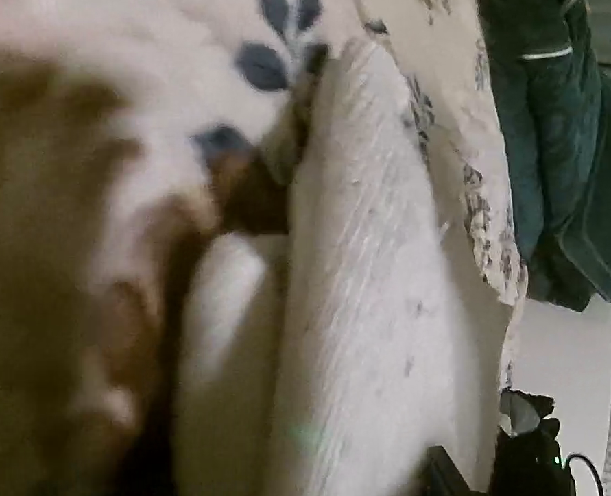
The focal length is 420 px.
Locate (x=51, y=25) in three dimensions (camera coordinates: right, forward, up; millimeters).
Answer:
(-45, 59, 44)

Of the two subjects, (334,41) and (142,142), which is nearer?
(142,142)

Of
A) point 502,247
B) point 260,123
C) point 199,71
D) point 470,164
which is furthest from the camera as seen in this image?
point 502,247

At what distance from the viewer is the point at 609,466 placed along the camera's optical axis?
74.0 cm

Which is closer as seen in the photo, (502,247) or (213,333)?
(213,333)

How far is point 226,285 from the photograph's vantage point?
0.086 metres

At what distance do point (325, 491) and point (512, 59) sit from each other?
2.321 feet

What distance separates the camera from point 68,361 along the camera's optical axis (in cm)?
6.5

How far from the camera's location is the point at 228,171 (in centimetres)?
10.3

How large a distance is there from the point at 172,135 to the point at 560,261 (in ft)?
3.190

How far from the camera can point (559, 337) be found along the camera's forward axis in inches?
38.14

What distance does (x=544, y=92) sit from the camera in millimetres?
603

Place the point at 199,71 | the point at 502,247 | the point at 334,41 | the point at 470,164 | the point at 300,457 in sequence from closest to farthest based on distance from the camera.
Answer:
the point at 300,457
the point at 199,71
the point at 334,41
the point at 470,164
the point at 502,247

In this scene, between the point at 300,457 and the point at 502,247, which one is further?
the point at 502,247

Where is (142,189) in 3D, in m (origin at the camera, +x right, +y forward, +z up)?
(-0.032, 0.080, 0.013)

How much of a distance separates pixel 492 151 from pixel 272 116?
0.492 meters

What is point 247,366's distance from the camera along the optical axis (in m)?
0.084

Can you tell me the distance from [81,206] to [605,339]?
1.220m

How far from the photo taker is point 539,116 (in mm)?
636

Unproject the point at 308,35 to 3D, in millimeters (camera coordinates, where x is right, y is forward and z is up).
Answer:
(1, 140, 79)

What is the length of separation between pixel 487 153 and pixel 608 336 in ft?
2.636

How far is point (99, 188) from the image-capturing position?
7.1 centimetres

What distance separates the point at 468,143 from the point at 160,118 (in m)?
0.366
